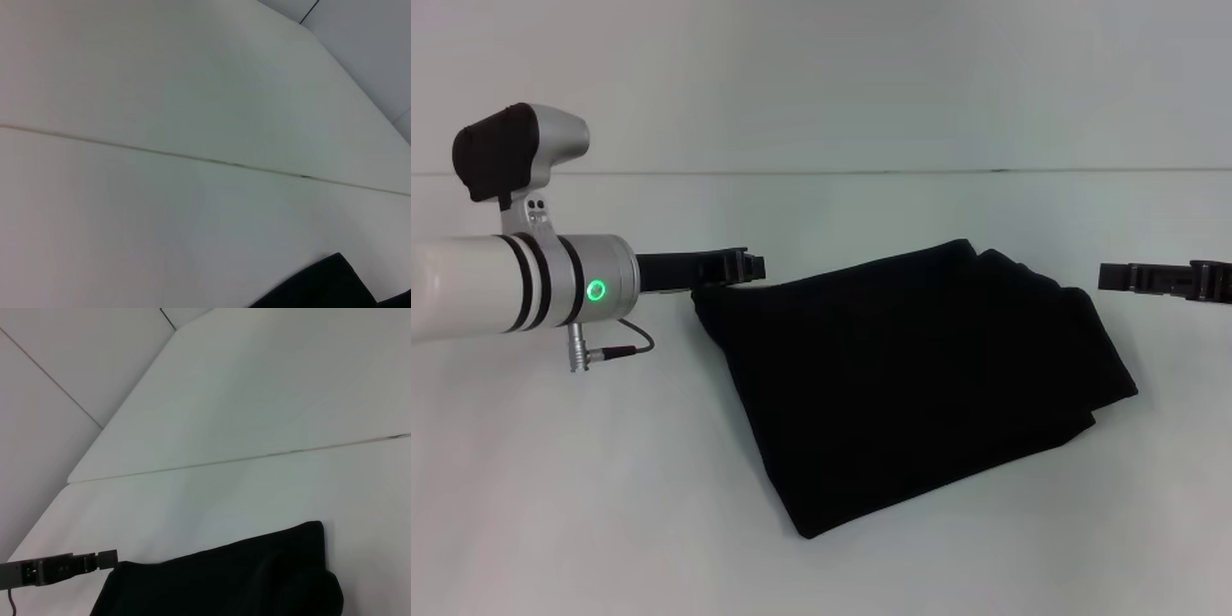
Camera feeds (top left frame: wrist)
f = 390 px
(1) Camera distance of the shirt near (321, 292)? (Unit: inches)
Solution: 12.4 in
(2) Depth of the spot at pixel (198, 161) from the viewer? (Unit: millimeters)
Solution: 355 mm
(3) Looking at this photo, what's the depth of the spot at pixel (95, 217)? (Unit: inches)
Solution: 9.8 in
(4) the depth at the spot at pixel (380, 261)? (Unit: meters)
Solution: 0.420 m
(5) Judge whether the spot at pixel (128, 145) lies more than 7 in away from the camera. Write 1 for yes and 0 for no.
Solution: 1
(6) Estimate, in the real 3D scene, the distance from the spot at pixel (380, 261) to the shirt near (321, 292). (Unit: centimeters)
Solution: 14.2 cm
